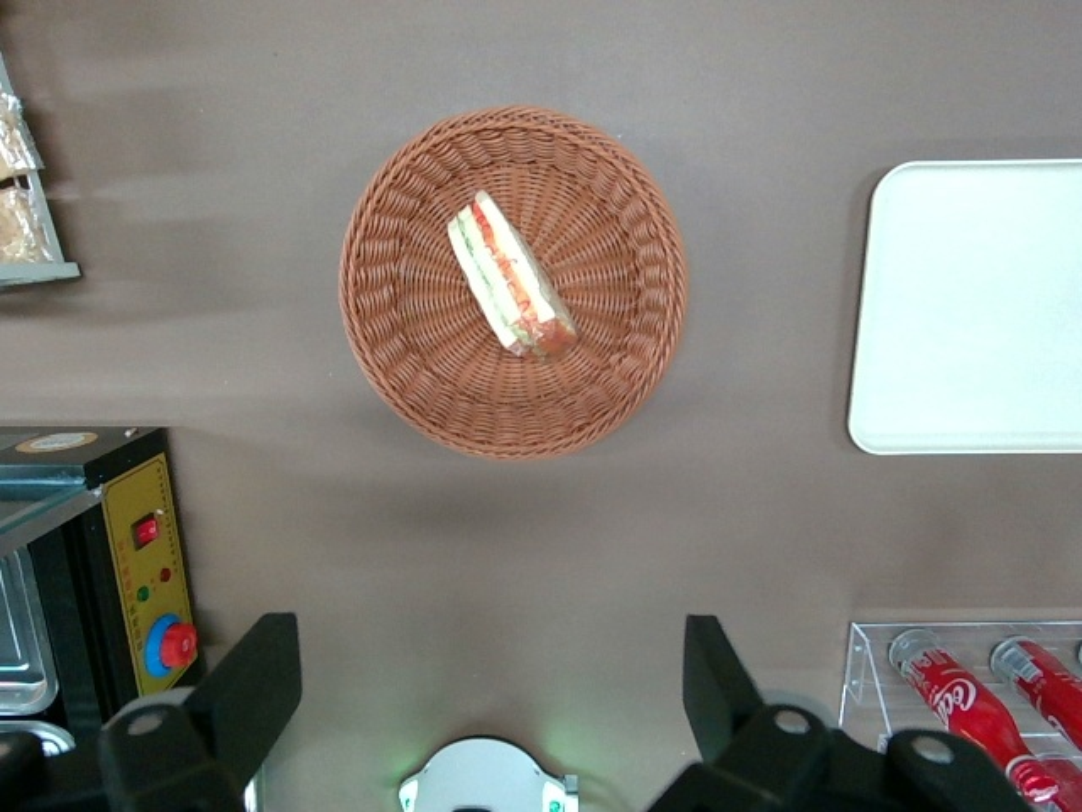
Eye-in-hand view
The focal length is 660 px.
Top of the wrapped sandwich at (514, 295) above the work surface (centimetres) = 13.4
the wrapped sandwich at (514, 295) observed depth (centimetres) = 49.4
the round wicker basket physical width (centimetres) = 29.0
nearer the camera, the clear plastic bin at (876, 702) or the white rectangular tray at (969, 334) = white rectangular tray
